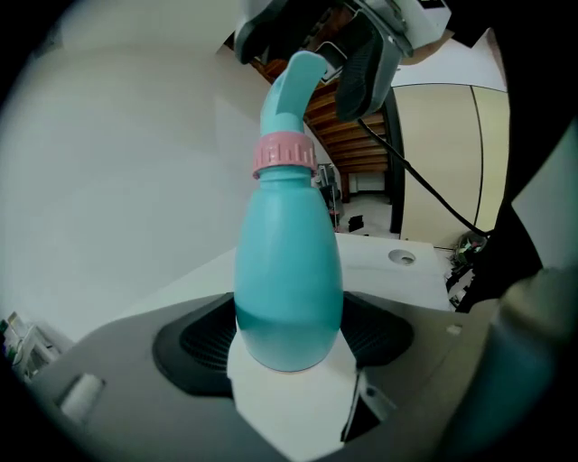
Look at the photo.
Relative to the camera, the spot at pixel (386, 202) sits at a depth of 298.5 centimetres.
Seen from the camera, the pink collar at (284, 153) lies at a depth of 5.5 centimetres.
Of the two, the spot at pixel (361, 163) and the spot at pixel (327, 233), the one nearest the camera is the spot at pixel (327, 233).
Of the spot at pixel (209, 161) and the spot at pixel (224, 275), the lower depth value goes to the spot at pixel (224, 275).
